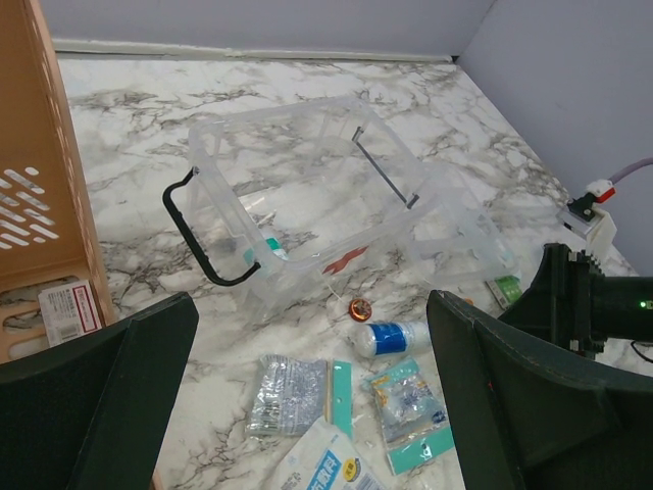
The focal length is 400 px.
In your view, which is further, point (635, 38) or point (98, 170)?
point (635, 38)

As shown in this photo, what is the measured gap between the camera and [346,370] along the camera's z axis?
40.1cm

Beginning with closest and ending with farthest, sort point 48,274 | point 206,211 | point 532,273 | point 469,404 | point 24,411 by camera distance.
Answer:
1. point 24,411
2. point 469,404
3. point 48,274
4. point 206,211
5. point 532,273

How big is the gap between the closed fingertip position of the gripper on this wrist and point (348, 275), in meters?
0.321

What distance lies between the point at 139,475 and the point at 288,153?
0.476 meters

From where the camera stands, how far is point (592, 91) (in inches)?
28.63

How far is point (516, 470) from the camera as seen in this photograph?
0.082 meters

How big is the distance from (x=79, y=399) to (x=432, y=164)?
62.5 centimetres

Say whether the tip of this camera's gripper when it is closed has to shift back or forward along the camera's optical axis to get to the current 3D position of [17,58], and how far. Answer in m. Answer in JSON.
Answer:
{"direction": "forward", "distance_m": 0.050}

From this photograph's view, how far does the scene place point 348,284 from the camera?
0.462 m

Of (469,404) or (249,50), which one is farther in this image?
(249,50)

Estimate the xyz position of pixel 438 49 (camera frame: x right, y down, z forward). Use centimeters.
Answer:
(23.8, -44.2, 87.5)

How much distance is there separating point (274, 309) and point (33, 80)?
0.838 ft

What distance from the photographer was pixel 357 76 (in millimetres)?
710

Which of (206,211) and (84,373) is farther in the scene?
(206,211)

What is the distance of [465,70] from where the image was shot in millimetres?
928

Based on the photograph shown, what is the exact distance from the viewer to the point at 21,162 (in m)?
0.247

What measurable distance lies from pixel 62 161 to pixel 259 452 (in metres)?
0.267

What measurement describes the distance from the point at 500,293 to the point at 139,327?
503 millimetres

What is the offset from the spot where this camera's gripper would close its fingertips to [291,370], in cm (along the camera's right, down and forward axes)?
(-2.9, 9.2, 22.0)

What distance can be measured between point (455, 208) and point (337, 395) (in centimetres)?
35.1

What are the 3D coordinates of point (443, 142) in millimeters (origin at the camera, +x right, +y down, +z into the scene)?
(197, -188, 694)

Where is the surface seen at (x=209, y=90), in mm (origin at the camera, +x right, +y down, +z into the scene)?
(-168, -222, 553)

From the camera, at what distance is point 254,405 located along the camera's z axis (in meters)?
0.345

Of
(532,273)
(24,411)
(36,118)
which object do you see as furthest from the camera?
(532,273)

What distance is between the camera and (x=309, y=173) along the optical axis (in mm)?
535

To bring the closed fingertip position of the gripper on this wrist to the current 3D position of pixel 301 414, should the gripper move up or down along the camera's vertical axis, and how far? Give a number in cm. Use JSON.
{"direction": "down", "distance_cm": 12.7}
